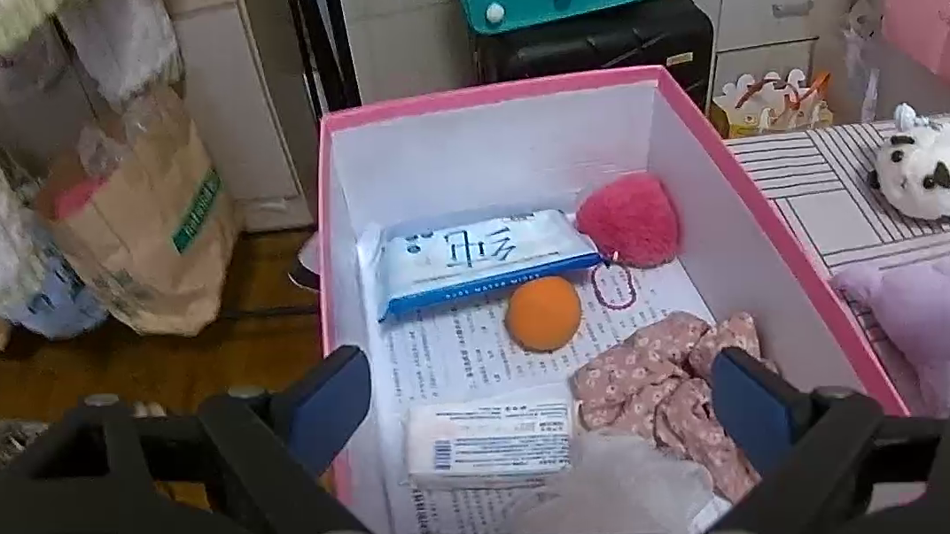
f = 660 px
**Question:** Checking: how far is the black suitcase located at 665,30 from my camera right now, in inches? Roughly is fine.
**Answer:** Roughly 37 in

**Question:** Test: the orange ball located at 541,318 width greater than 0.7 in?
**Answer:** Yes

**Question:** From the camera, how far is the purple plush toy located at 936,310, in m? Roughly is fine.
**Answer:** Roughly 0.34 m

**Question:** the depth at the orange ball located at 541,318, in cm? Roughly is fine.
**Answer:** Roughly 35 cm

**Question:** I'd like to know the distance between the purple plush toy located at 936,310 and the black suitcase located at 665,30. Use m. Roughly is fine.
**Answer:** Roughly 0.69 m

